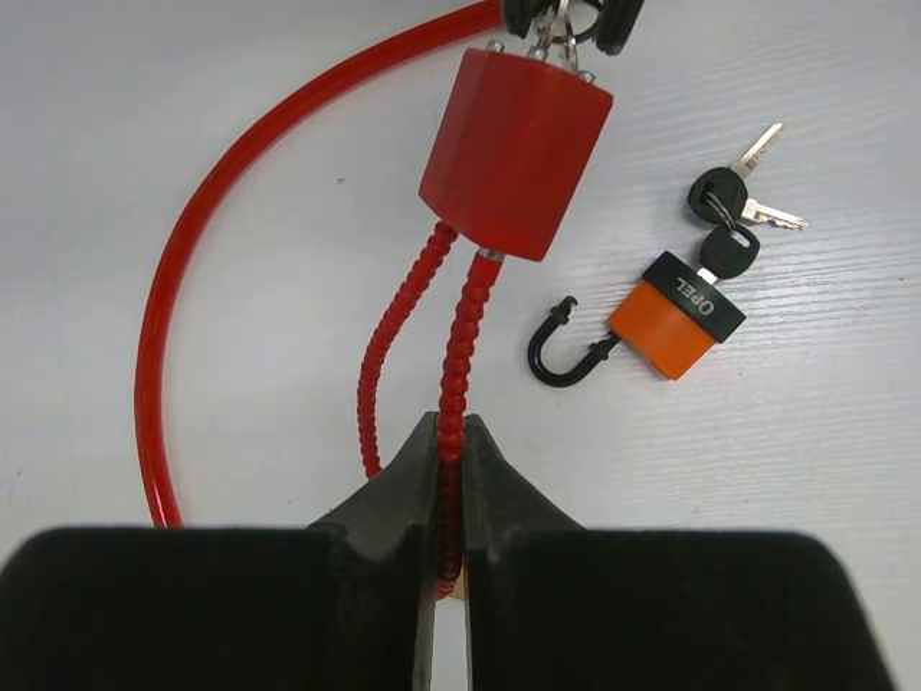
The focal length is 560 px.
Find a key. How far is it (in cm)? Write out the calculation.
Pixel: (727, 251)
Endpoints: (708, 282), (745, 227)
Size in pixels = √((745 − 708)² + (282 − 227)²) = 66 px
True size ≈ 2.8 cm
Distance = focal length × true size ÷ size in pixels = 560 × 2.8 ÷ 66 = 23.8 cm
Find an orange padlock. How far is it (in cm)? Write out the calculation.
Pixel: (677, 315)
Endpoints: (644, 354), (706, 283)
Size in pixels = √((706 − 644)² + (354 − 283)²) = 94 px
True size ≈ 4.0 cm
Distance = focal length × true size ÷ size in pixels = 560 × 4.0 ÷ 94 = 23.8 cm
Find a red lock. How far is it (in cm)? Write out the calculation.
Pixel: (523, 123)
Endpoints: (474, 241), (545, 64)
Size in pixels = √((545 − 474)² + (241 − 64)²) = 191 px
True size ≈ 3.0 cm
Distance = focal length × true size ÷ size in pixels = 560 × 3.0 ÷ 191 = 8.8 cm
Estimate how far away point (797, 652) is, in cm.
3.0
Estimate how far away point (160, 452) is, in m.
0.316
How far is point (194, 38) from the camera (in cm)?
31.5
